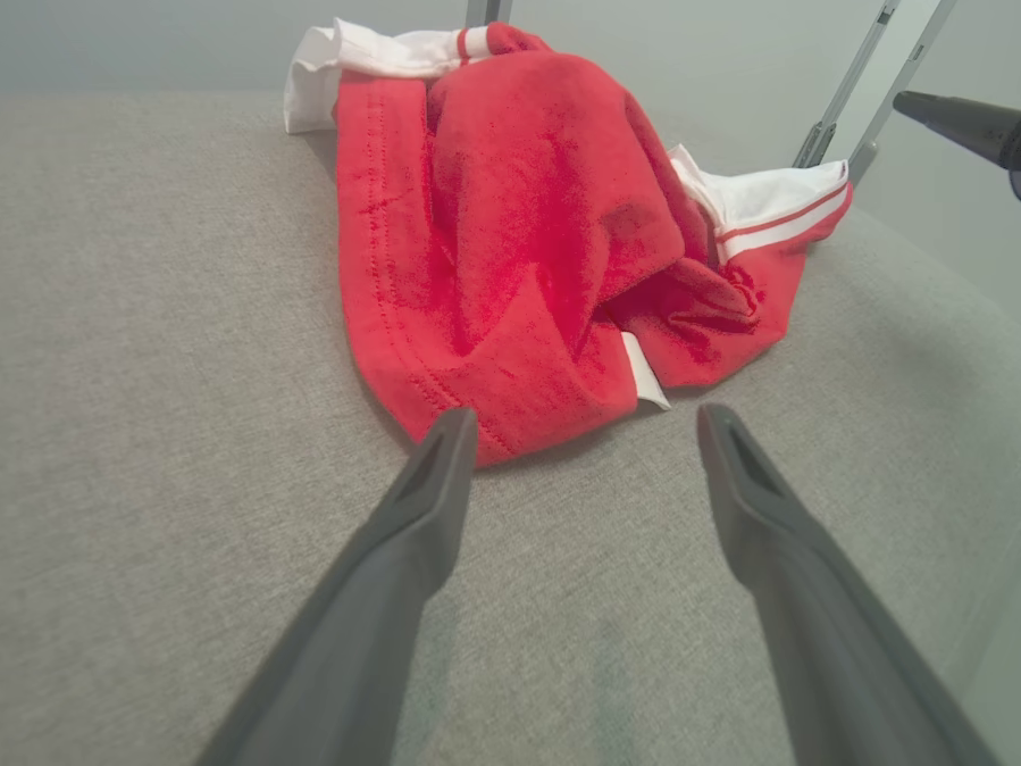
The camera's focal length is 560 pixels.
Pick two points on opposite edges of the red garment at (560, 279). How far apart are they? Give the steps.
True size ≈ 17.4 cm
Edges: (337, 168), (739, 368)
Size in pixels = √((739 − 337)² + (368 − 168)²) = 449 px
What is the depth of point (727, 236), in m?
0.28
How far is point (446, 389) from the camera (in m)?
0.16
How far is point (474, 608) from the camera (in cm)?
14.5
